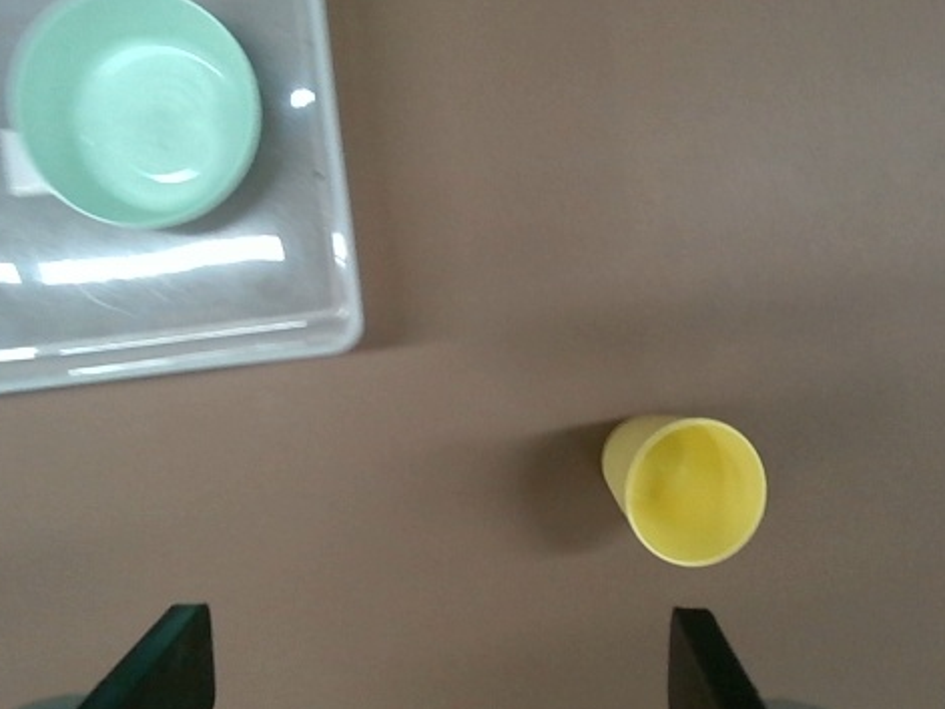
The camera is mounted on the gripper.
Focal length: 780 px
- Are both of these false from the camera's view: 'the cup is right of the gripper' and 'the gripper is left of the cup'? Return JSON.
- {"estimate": "no"}
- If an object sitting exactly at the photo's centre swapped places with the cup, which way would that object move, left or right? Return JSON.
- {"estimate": "right"}
